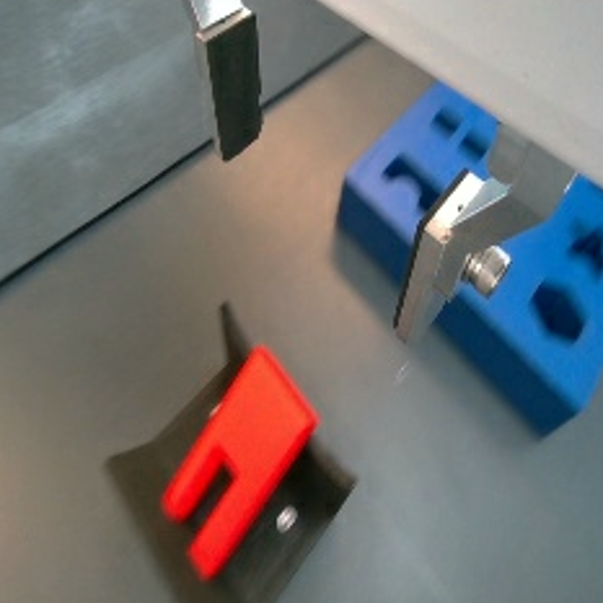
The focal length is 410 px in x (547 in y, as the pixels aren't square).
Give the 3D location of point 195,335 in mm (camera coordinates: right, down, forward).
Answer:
(-89, 21, 339)

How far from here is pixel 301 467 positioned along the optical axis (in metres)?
0.283

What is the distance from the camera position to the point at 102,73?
1.187ft

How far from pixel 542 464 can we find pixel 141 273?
1.168 ft

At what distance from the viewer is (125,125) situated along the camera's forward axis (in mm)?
375

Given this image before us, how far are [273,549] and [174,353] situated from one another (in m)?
0.139

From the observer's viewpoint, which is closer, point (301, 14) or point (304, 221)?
point (304, 221)

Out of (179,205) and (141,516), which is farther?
(179,205)

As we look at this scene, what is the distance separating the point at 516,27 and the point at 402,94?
458 millimetres

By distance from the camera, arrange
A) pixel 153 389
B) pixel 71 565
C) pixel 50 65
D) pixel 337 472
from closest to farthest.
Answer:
1. pixel 337 472
2. pixel 71 565
3. pixel 153 389
4. pixel 50 65

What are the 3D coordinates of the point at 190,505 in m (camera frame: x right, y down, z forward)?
(-0.073, 0.101, 0.265)

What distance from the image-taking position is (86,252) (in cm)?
36.1

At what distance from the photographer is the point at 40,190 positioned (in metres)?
0.343

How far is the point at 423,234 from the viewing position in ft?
0.362

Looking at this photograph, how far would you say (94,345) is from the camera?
1.073ft

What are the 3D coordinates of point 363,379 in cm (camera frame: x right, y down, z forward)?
(5.2, 4.8, 33.7)

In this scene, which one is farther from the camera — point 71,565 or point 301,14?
point 301,14

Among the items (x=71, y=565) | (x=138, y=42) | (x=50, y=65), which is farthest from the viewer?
(x=138, y=42)

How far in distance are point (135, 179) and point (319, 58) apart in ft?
0.808

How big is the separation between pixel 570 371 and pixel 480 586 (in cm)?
13.5

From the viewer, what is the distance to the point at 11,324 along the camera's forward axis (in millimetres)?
327

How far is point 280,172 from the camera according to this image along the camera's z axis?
41.9 centimetres

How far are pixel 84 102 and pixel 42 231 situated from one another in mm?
94
